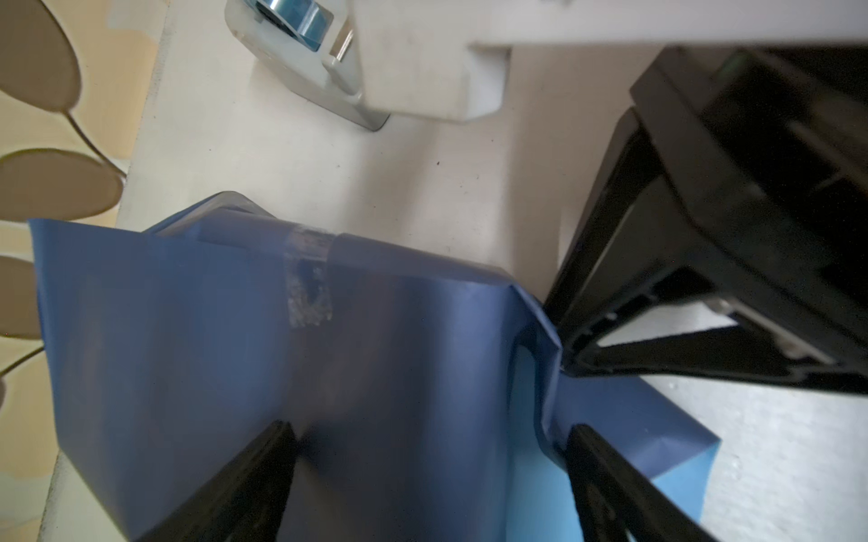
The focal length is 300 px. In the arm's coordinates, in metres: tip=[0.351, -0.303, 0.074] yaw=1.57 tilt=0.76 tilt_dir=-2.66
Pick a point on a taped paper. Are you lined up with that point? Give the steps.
Taped paper: at (187, 328)
Spot straight below the gripper: (481, 402)
Gap right in the image ≈ -0.091 m
Gap up in the image ≈ 0.033 m
Image right, in the arm's axes = (cos(yaw), sin(yaw)) = (cos(1.57), sin(1.57)) = (0.001, 1.000)
Image up, in the arm's axes = (-sin(yaw), cos(yaw)) = (-1.000, 0.001)
Move = gap right × image right + gap up × image up = -0.091 × (0.001, 1.000) + 0.033 × (-1.000, 0.001) = (-0.033, -0.091) m
Goal = tip + move = (0.351, -0.303) + (-0.033, -0.091) = (0.318, -0.394) m
Distance to move = √((-0.033)² + (-0.091)²) = 0.097 m
Lined up (within 0.02 m)? 0.097 ≥ 0.02, so no
